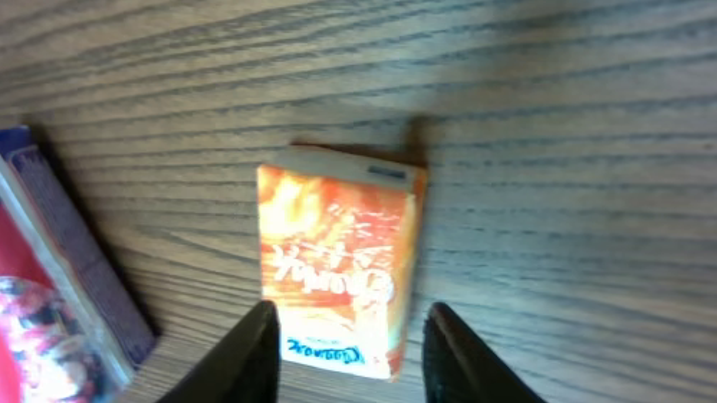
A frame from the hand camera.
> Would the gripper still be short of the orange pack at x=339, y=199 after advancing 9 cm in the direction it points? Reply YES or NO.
NO
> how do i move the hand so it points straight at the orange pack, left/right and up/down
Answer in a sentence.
Move the gripper 0.3 cm to the left and 0.8 cm up.
